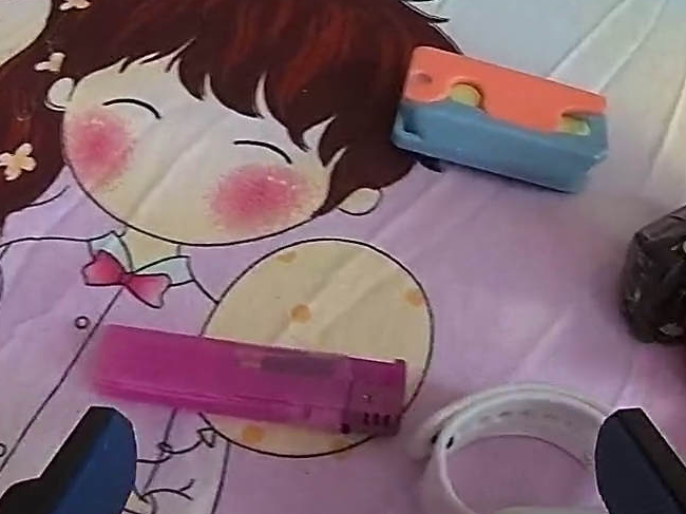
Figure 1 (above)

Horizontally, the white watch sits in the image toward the right.
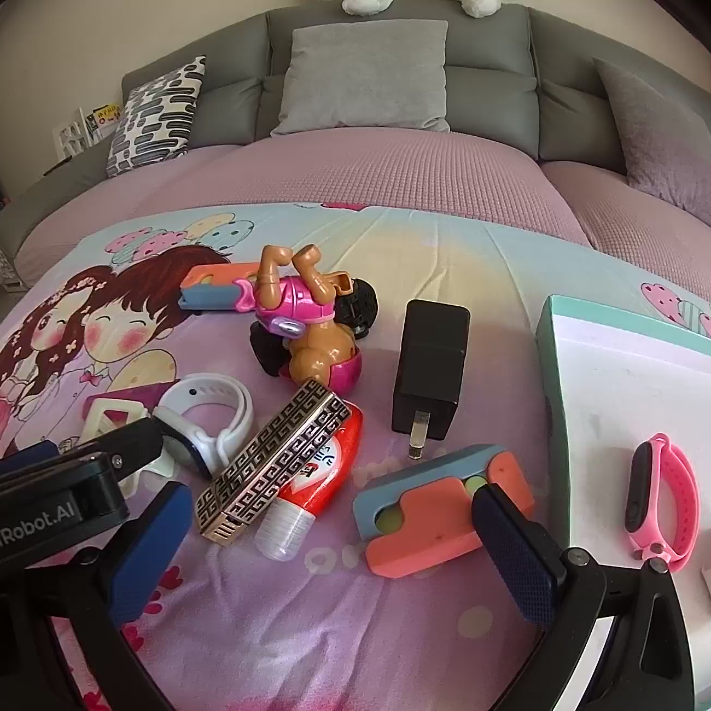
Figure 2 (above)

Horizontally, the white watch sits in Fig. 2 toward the left.
